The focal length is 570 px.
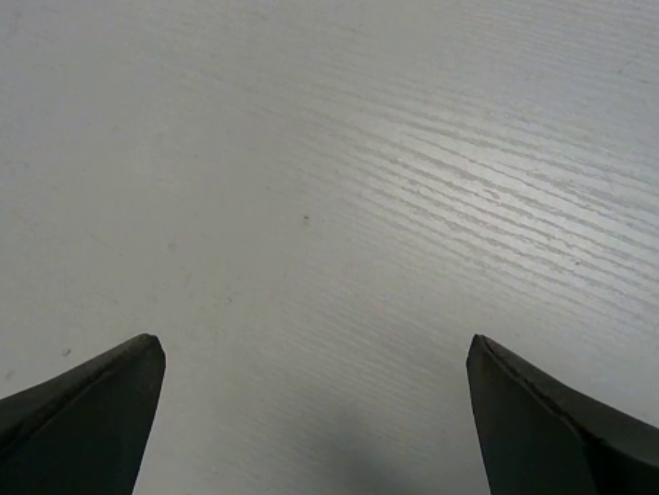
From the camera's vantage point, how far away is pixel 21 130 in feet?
1.037

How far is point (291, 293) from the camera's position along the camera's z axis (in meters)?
0.260

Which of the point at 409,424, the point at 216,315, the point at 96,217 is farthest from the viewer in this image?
the point at 96,217

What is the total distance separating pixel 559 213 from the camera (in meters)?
0.229

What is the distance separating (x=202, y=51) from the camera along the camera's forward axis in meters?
0.285

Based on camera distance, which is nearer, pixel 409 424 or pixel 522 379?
pixel 522 379

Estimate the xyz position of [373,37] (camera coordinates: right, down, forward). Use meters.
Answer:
(0.020, -0.093, 0.260)

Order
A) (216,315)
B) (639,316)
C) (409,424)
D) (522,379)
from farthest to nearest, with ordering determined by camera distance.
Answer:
(216,315) > (409,424) > (639,316) > (522,379)

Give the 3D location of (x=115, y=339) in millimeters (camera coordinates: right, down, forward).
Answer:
(-108, 47, 286)

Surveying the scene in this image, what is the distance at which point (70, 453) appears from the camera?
0.320 ft

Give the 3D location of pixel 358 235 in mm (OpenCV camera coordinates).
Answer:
(13, -5, 253)

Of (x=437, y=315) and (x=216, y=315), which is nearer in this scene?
(x=437, y=315)

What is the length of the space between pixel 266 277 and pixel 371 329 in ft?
0.180

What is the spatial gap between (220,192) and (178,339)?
74 millimetres

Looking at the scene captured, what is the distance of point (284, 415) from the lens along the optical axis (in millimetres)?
255

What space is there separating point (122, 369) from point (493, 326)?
6.19 inches

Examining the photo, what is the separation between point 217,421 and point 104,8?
8.62 inches

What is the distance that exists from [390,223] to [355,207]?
17 mm

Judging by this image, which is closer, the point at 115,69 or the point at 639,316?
the point at 639,316

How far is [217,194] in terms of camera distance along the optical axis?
0.276 metres

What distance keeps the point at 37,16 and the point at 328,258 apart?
213 millimetres

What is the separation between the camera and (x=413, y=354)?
0.240 meters

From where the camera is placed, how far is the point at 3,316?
30.9cm
